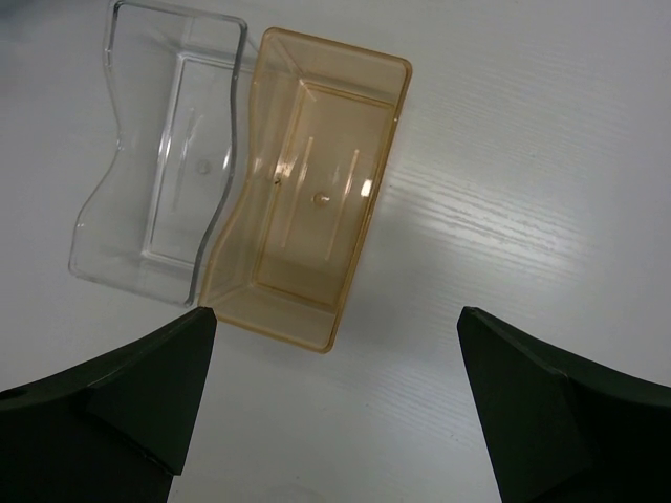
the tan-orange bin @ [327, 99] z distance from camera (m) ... 0.273
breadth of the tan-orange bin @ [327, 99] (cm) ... 8.3
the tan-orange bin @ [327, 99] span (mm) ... 156
